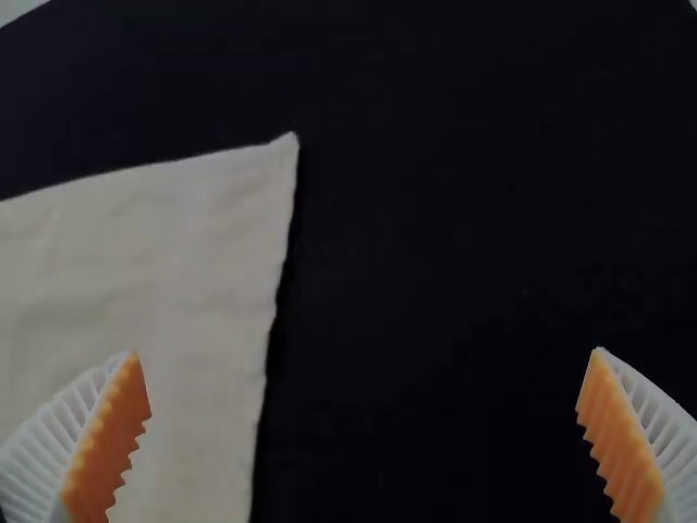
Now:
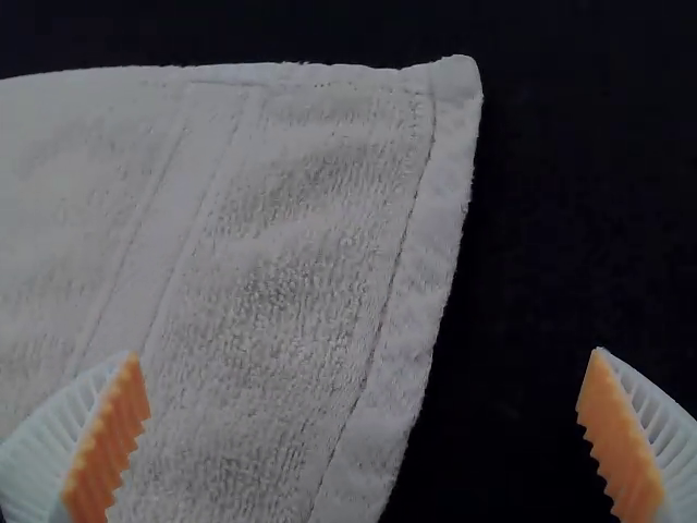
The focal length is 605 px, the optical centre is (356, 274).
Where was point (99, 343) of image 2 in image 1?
[161, 279]
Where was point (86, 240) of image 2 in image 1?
[146, 243]
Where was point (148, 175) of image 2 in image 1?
[171, 210]
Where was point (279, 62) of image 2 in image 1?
[220, 150]
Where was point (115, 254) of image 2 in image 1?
[162, 244]
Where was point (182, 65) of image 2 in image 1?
[175, 159]
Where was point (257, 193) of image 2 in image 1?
[220, 205]
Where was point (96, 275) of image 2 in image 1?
[155, 254]
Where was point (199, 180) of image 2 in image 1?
[195, 206]
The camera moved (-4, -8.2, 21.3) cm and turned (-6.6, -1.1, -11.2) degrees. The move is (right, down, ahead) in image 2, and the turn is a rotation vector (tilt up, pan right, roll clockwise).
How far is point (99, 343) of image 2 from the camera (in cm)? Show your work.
Same point in image 1: (161, 279)
Lens distortion: too large to triangulate
Depth ≈ 15.2 cm
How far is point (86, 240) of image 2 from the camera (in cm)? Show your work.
Same point in image 1: (146, 243)
Lens distortion: too large to triangulate
Depth ≈ 17.0 cm
